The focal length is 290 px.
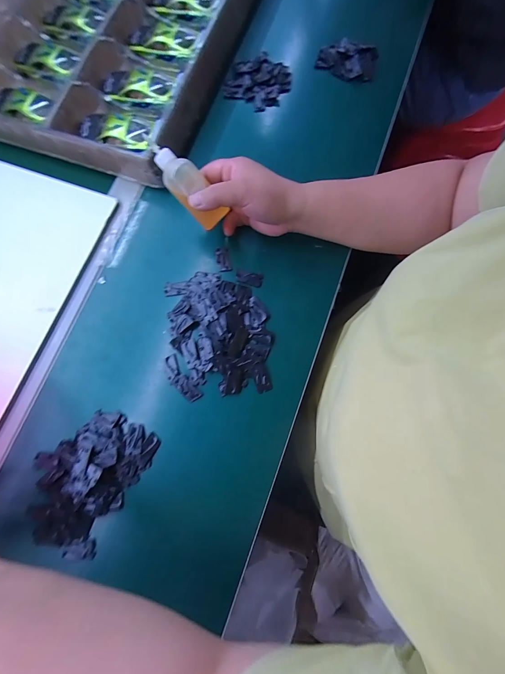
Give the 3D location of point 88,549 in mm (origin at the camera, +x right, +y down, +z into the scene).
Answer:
(-174, 227, 324)

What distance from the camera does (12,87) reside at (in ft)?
1.39

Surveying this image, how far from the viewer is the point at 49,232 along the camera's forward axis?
1.290 ft

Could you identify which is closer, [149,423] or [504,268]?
[504,268]

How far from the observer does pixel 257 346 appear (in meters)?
0.35

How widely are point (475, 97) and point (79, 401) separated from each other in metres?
0.93

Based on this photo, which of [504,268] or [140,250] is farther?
[140,250]

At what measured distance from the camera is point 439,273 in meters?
0.22

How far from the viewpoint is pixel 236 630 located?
1.777 feet

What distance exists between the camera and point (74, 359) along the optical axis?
374 millimetres

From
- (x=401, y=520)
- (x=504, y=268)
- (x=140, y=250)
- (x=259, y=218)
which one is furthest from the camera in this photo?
(x=140, y=250)

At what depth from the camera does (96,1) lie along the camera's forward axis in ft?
1.46

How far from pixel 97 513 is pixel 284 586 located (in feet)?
1.45

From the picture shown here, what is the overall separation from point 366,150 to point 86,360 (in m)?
0.64

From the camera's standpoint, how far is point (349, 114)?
0.47 m

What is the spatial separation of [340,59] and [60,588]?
0.68 m

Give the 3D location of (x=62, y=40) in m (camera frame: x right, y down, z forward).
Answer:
(-0.288, -0.452, 0.442)

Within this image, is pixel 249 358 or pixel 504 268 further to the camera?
pixel 249 358

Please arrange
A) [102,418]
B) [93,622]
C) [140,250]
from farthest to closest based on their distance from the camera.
1. [140,250]
2. [102,418]
3. [93,622]

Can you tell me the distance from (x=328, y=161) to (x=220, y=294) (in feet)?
1.43

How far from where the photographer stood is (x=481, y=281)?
196mm

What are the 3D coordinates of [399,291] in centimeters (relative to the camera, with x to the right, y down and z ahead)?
(13.4, -4.2, 25.3)

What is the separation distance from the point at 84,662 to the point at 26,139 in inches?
21.88
